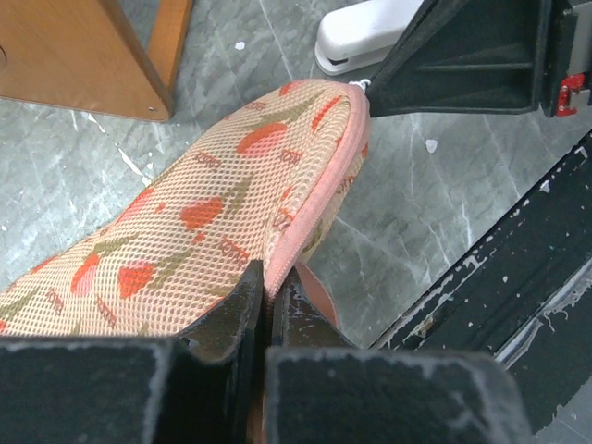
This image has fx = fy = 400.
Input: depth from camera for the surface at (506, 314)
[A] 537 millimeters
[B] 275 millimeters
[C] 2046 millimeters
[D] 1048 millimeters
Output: B
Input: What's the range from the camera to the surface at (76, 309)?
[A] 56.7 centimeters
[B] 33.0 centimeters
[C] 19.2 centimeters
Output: C
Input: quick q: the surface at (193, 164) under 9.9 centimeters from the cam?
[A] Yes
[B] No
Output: B
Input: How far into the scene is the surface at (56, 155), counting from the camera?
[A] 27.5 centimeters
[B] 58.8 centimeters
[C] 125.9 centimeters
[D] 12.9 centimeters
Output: A
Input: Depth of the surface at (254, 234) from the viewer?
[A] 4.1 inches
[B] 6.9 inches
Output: B
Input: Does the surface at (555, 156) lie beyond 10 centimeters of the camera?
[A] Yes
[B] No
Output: A
